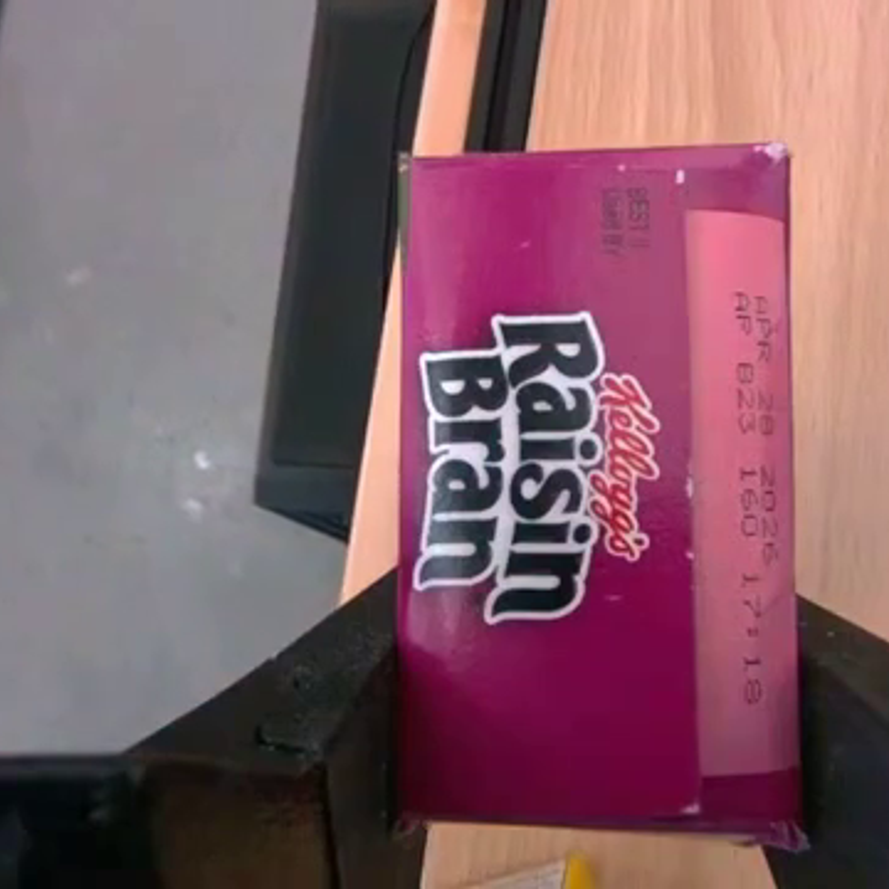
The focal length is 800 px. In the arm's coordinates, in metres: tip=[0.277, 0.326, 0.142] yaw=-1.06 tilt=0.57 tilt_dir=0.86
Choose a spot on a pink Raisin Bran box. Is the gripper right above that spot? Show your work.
Pink Raisin Bran box: at (596, 470)
Where the gripper would land: (572, 592)
Offset right in the image: about 0.007 m
Offset up in the image: about 0.011 m
Image right, in the arm's axes = (cos(yaw), sin(yaw)) = (cos(-1.06), sin(-1.06)) = (0.489, -0.872)
Image up, in the arm's axes = (-sin(yaw), cos(yaw)) = (0.872, 0.489)
Move = offset right * image right + offset up * image up = 0.007 * (0.489, -0.872) + 0.011 * (0.872, 0.489) = (0.013, -0.001) m
Target = tip + move = (0.277, 0.326) + (0.013, -0.001) = (0.290, 0.325) m
Length of the move = sqrt(0.013^2 + (-0.001)^2) = 0.013 m
Lined up (within 0.02 m)? 0.013 < 0.02, so yes
